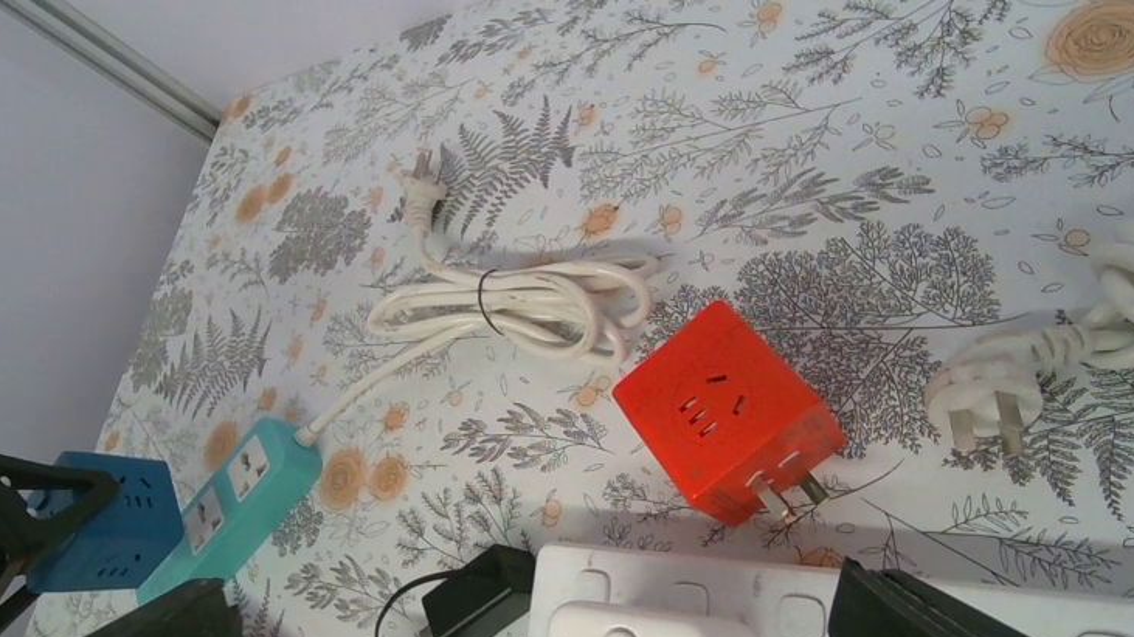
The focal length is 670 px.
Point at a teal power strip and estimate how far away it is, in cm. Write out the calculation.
Pixel: (264, 479)
Edges: (195, 495), (257, 550)
Size in the image = √((257 − 195)² + (550 − 495)²) = 83 px
True size ≈ 5.7 cm
Distance = focal length × true size ÷ size in the image = 670 × 5.7 ÷ 83 = 46.0 cm
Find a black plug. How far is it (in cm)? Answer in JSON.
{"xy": [480, 600], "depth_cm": 30.1}
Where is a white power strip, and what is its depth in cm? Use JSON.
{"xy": [1123, 636], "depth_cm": 18.8}
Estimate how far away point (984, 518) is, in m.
0.24
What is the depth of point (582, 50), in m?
0.44
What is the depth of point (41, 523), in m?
0.32
